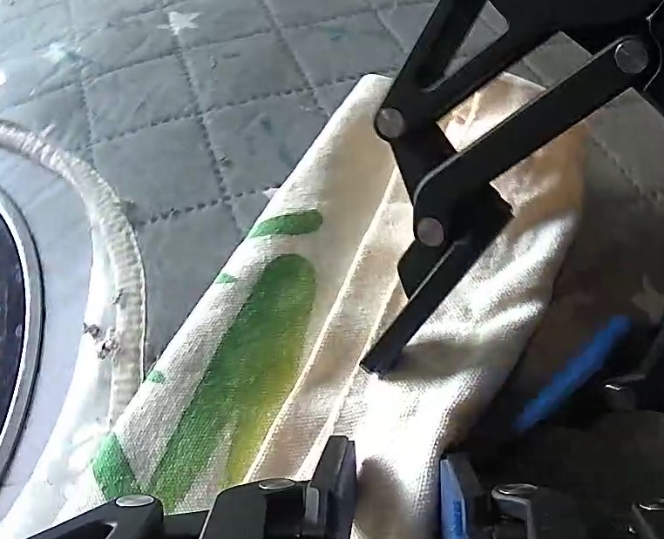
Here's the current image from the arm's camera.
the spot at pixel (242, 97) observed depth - 0.288 m
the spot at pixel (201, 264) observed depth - 0.232 m
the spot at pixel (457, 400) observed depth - 0.174 m
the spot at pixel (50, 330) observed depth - 0.222 m
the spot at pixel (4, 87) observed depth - 0.314 m
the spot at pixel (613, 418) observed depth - 0.187 m
